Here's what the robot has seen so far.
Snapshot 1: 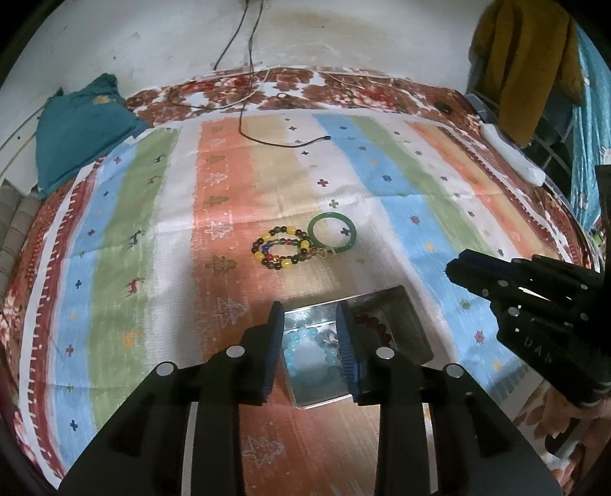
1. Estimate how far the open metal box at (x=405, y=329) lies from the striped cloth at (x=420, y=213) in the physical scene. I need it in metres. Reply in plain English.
0.256 metres
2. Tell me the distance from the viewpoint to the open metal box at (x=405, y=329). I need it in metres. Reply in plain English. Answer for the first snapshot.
About 0.232 metres.
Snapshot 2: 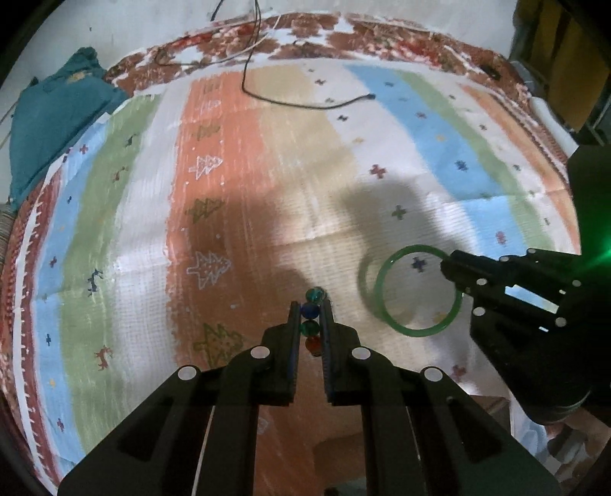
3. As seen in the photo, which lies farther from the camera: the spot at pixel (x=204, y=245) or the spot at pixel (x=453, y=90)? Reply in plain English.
I'd go with the spot at pixel (x=453, y=90).
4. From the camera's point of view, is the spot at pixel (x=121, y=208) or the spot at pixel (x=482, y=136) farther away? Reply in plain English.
Looks like the spot at pixel (x=482, y=136).
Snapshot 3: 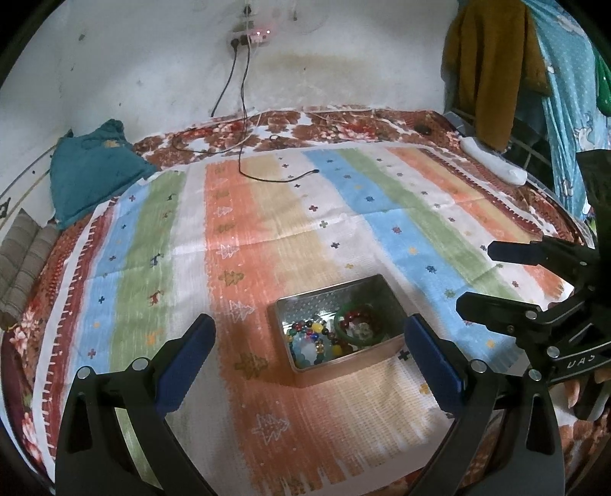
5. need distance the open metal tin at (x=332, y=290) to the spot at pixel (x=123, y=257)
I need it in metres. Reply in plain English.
Roughly 0.423 metres in a straight line.
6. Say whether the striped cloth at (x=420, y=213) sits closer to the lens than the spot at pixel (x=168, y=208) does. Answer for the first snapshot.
no
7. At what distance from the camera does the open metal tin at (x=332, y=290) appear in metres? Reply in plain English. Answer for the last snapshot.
Its depth is about 0.282 metres.
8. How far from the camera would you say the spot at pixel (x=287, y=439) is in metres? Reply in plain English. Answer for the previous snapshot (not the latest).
0.136 metres.
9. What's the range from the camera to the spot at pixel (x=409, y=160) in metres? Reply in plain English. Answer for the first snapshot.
Roughly 0.523 metres.
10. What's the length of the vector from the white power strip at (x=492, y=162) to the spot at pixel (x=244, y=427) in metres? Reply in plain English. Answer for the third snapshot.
1.237 metres or so.
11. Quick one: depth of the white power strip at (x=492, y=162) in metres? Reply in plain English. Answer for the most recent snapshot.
0.775 metres or so.
